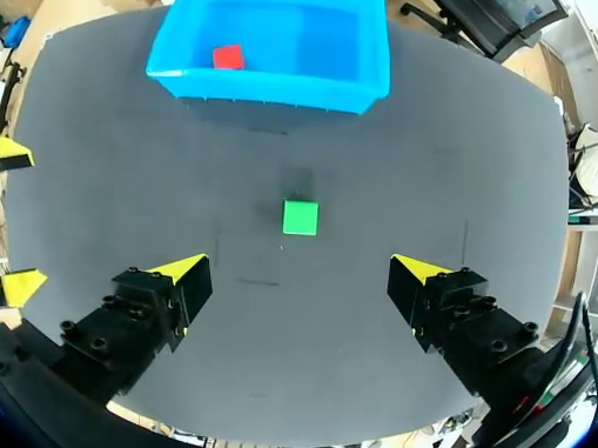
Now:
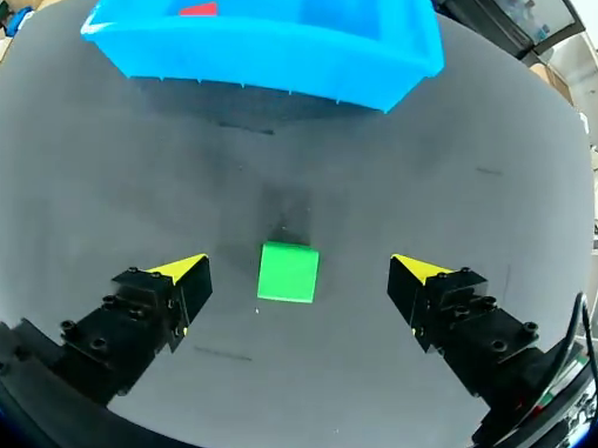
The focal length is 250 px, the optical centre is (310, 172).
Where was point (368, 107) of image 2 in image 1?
[347, 112]
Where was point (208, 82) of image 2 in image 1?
[240, 101]
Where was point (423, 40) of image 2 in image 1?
[377, 74]
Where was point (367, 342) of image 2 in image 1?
[354, 270]
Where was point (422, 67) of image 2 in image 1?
[375, 93]
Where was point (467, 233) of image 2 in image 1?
[423, 196]
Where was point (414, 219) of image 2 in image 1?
[381, 185]
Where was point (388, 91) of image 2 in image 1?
[358, 103]
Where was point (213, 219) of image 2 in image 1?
[251, 190]
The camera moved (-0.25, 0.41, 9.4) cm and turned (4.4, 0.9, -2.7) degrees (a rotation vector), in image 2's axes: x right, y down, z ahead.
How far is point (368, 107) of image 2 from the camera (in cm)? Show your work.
In image 1: (347, 112)
Lens distortion: small
Corrected for the turn = (347, 112) rotated by (-4.4, -0.9, 2.7) degrees = (345, 134)
Shift in y = 134 - 107 = 27 px
Pixels from centre = 134 - 172 = -38 px
Depth = (focal length * move down - pixels from centre * move ahead) / shift = (250 * 0.41 - (-38) * 9.4) / 27 = (102.5 - (-357.2)) / 27 = 459.7 / 27 = 17.0 cm
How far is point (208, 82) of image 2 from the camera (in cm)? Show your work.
In image 1: (240, 101)
Lens distortion: too large to triangulate
Depth ~ 16.1 cm
